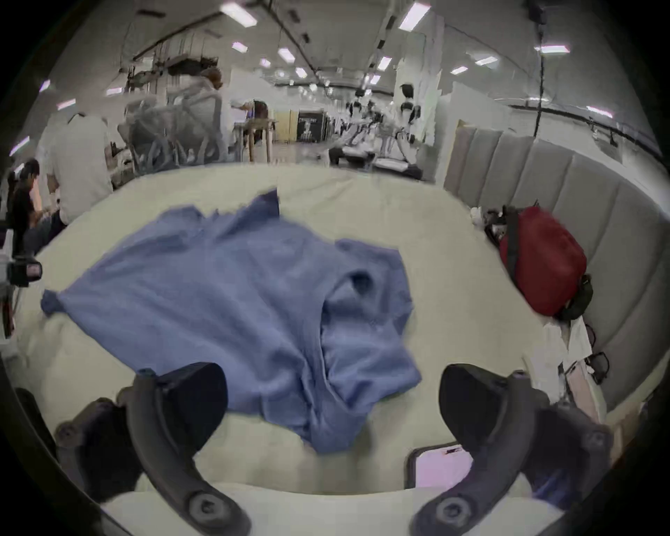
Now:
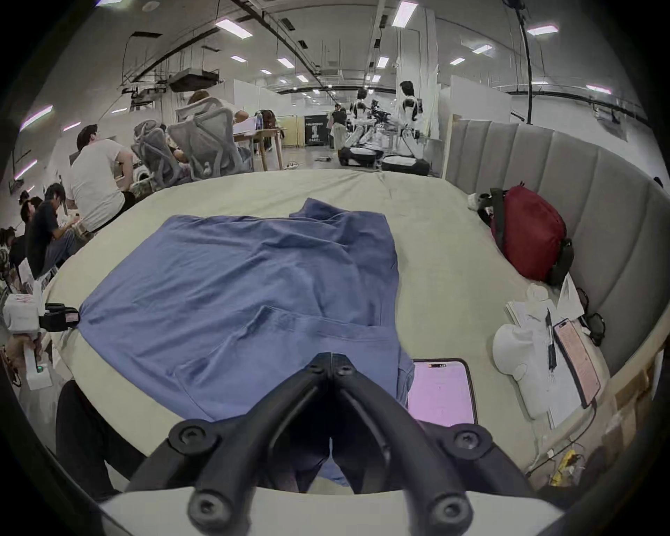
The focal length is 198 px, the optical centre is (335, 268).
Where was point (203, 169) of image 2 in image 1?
[187, 156]
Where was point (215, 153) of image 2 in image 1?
[200, 140]
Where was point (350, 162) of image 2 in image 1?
[340, 162]
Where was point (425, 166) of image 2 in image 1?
[417, 172]
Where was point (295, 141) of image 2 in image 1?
[286, 135]
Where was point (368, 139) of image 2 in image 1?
[360, 139]
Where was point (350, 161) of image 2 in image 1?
[340, 161]
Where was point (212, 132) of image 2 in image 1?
[199, 117]
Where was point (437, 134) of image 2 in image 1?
[432, 140]
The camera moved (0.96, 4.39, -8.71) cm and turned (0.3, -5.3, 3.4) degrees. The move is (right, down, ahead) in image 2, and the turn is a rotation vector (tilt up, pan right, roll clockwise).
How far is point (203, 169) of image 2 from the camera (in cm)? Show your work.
Match in image 1: (187, 156)
Lens distortion: too large to triangulate
Depth ≈ 119.6 cm
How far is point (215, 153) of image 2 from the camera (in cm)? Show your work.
Match in image 1: (200, 140)
Lens distortion: too large to triangulate
Depth ≈ 113.5 cm
